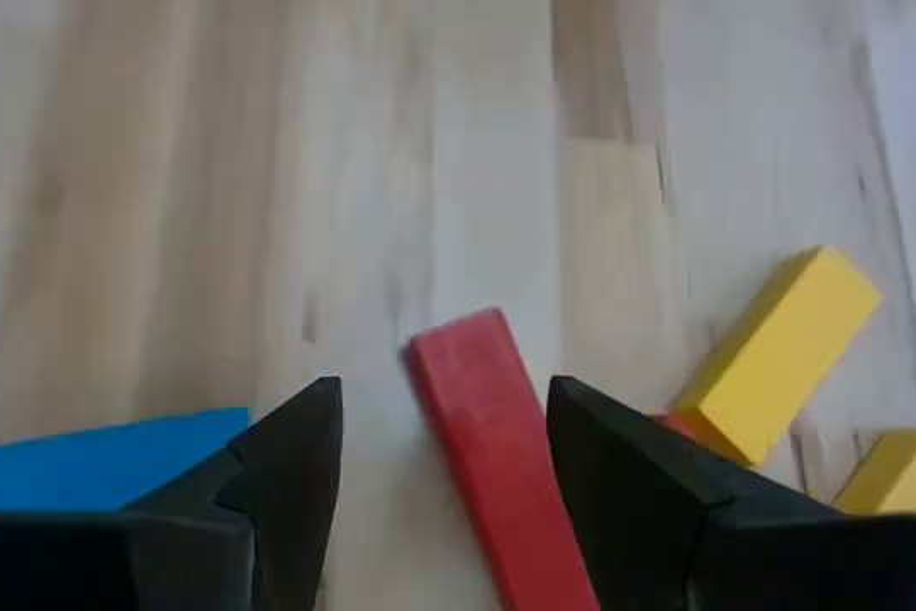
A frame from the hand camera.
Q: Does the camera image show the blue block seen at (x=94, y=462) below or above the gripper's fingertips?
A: below
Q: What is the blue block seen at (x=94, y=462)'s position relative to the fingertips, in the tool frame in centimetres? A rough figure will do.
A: left 9 cm, down 3 cm and forward 2 cm
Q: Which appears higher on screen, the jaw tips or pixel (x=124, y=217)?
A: pixel (x=124, y=217)
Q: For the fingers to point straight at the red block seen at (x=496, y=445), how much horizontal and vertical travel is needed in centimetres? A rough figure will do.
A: right 2 cm and down 4 cm
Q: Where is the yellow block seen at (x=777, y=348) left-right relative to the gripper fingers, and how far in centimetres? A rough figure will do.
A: right 11 cm
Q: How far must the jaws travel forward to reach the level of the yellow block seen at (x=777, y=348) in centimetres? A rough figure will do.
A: approximately 6 cm
